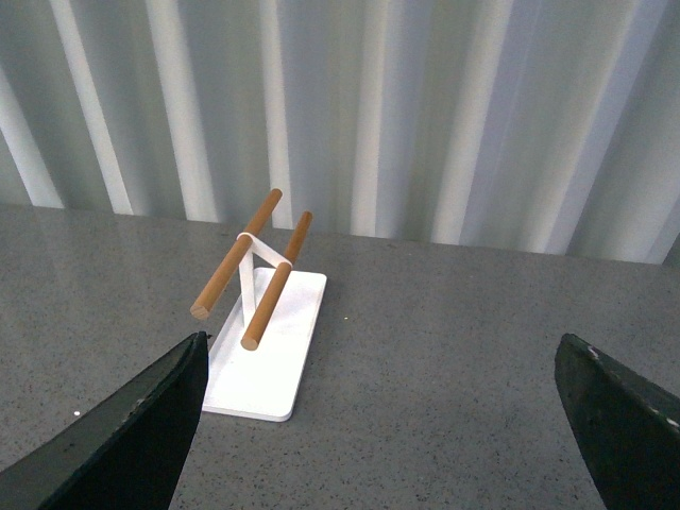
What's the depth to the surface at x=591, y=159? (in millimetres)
about 634 millimetres
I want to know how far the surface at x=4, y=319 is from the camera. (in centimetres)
about 52.5 centimetres
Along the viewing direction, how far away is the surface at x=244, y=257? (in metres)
about 0.450 metres
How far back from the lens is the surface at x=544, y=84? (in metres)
about 0.602 metres
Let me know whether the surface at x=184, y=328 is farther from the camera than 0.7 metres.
no
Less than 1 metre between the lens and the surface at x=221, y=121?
yes
